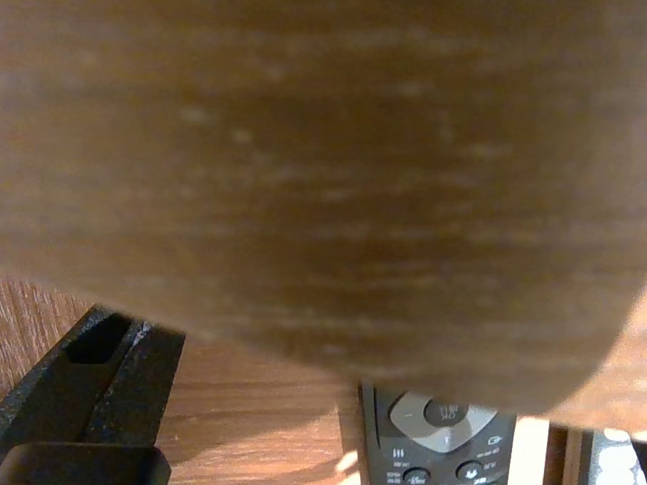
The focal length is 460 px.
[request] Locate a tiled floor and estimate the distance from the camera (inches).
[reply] Not in view
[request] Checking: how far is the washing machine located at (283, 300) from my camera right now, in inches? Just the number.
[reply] Washing machine not found
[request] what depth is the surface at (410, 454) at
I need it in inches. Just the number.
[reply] 5.4
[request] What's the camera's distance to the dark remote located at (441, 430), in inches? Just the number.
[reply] 5.2
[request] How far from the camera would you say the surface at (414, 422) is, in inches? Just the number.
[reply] 5.2
